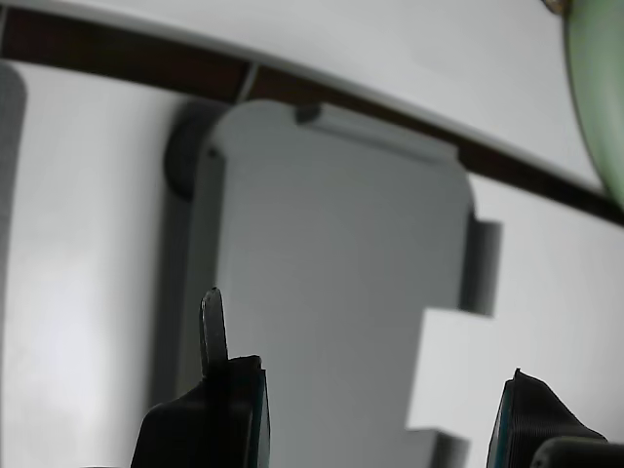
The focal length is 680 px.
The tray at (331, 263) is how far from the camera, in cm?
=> approx. 32.6 centimeters
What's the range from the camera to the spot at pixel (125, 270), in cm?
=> approx. 32.2 centimeters
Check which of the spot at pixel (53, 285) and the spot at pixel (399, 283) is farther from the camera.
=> the spot at pixel (399, 283)
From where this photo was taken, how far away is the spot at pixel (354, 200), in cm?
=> approx. 33.1 centimeters
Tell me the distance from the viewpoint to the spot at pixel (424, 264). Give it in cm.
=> approx. 36.3 centimeters
